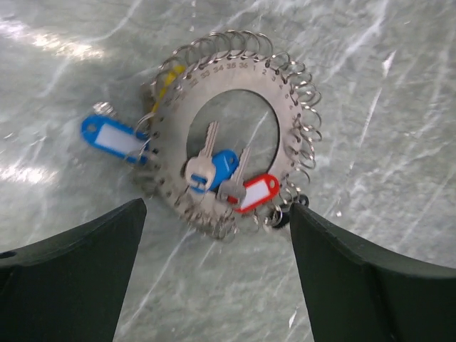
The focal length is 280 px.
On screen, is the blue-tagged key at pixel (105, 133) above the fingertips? yes
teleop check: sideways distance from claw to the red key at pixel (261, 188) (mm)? 35 millimeters right
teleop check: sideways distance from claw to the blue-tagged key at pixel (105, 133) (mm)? 76 millimeters left
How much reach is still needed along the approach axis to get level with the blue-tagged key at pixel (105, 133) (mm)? 56 millimeters
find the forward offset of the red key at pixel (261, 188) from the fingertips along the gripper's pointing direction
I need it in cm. 6.3 centimeters
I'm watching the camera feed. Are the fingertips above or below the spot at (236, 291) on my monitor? above
